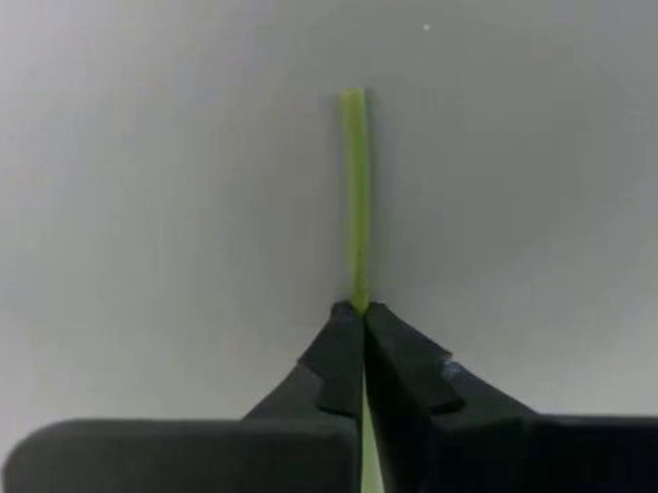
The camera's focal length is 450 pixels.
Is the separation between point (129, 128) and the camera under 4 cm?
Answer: nope
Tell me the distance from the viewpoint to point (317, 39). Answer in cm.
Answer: 7.7 cm
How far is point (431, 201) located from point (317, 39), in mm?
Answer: 42 mm
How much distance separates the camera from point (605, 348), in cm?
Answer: 13.6 cm
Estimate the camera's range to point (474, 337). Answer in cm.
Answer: 12.5 cm
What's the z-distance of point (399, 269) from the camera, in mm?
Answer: 108 mm
